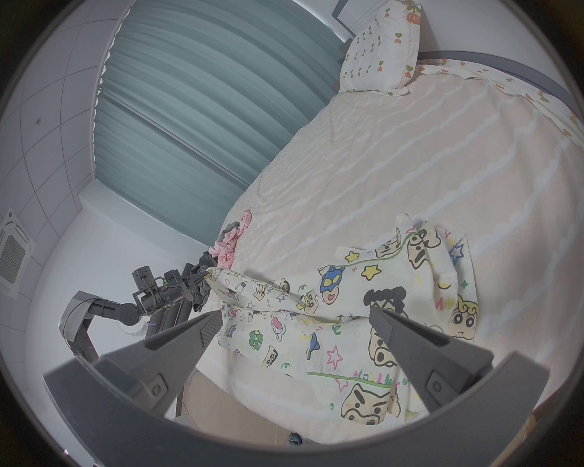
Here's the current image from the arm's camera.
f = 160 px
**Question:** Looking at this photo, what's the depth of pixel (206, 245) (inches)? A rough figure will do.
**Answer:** 105 inches.

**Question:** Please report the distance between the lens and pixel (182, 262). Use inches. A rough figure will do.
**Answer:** 91 inches.

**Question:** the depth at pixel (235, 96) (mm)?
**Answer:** 1057 millimeters.

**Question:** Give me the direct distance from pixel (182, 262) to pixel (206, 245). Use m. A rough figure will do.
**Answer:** 0.53 meters.

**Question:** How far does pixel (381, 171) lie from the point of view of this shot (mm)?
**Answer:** 273 millimeters.

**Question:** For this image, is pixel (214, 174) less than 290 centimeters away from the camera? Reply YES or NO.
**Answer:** YES.

